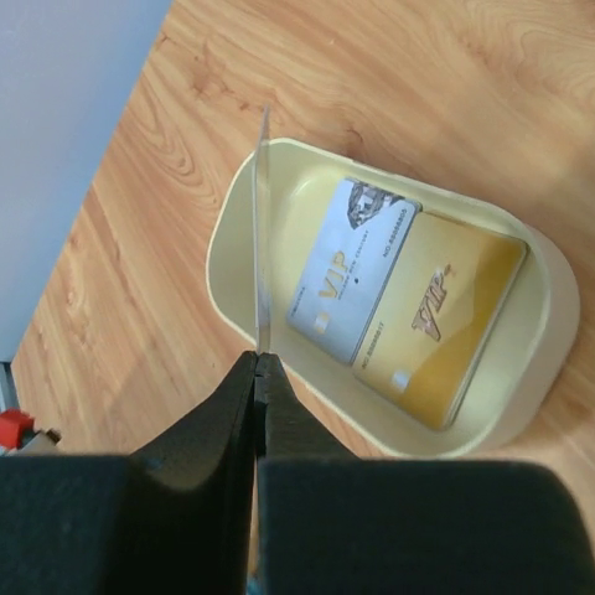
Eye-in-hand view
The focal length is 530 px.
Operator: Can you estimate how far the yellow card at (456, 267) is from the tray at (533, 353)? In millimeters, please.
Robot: 66mm
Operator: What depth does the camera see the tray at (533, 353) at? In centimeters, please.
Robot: 17.7cm
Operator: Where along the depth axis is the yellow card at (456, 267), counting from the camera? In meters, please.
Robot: 0.235m
